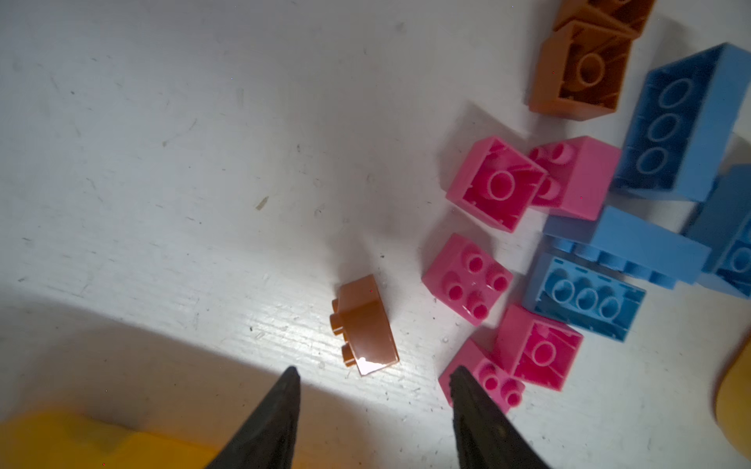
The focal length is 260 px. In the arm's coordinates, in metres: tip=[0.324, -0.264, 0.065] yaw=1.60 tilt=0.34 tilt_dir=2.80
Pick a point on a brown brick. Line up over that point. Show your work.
Brown brick: pixel (366, 324)
Where the gripper would land: (365, 343)
Gap right in the picture ≈ 0.000 m
Gap up in the picture ≈ 0.008 m
Picture right, in the arm's axes = (cos(yaw), sin(yaw)) = (cos(1.60), sin(1.60)) = (-0.029, 1.000)
Picture up, in the arm's axes = (-sin(yaw), cos(yaw)) = (-1.000, -0.029)
Move = gap right × picture right + gap up × picture up = 0.000 × (-0.029, 1.000) + 0.008 × (-1.000, -0.029) = (-0.008, 0.000) m
Goal = tip + move = (0.324, -0.264) + (-0.008, 0.000) = (0.316, -0.264) m
Length of the move = √((-0.008)² + 0.000²) = 0.008 m
Lined up before the move (within 0.02 m)? 0.008 < 0.02, so yes
